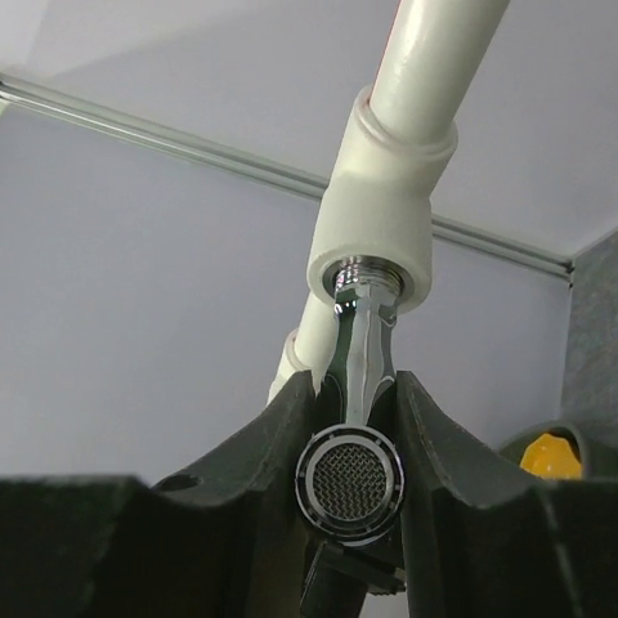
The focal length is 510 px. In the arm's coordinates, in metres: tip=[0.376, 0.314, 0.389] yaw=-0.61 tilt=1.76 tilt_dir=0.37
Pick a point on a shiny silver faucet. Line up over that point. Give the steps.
Shiny silver faucet: at (368, 282)
Going straight down, the gripper lands: right of the image
Error right in the image: about 0.027 m (measured in the arm's xy plane; from this camera angle, the point appears left of the landing spot)
Error up in the image: about 0.010 m
Image right, in the arm's axes = (cos(yaw), sin(yaw)) = (cos(-0.61), sin(-0.61)) = (0.820, -0.573)
Image up, in the arm's axes = (-sin(yaw), cos(yaw)) = (0.573, 0.820)
Move = error right * image right + error up * image up = 0.027 * (0.820, -0.573) + 0.010 * (0.573, 0.820) = (0.028, -0.007) m
Target = tip + move = (0.376, 0.314) + (0.028, -0.007) = (0.404, 0.307) m
Length of the move = sqrt(0.028^2 + (-0.007)^2) = 0.029 m
Already lined up (within 0.02 m)? 0.029 >= 0.02, so no
